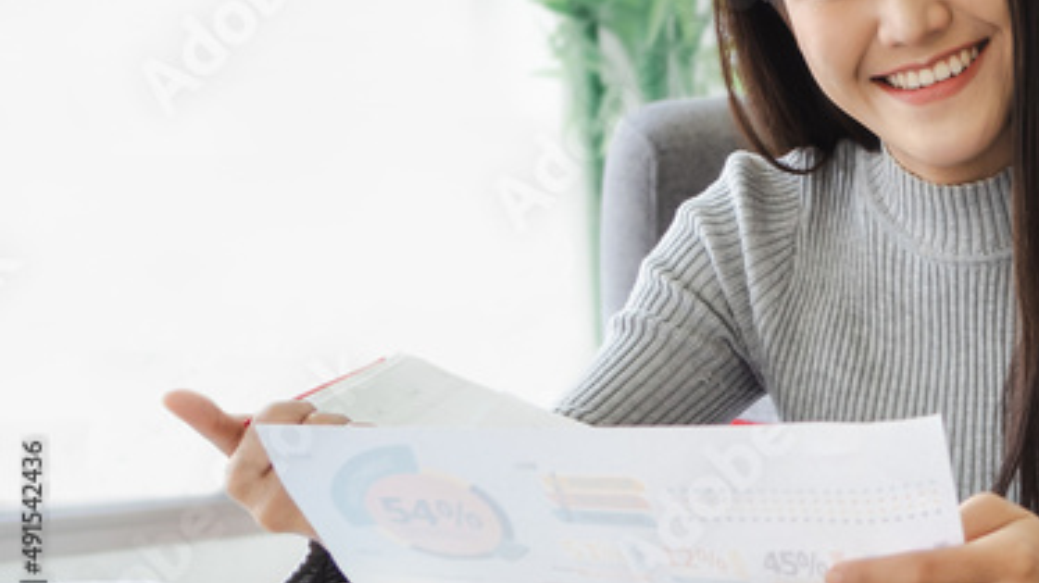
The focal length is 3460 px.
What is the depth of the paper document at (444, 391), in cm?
145.7
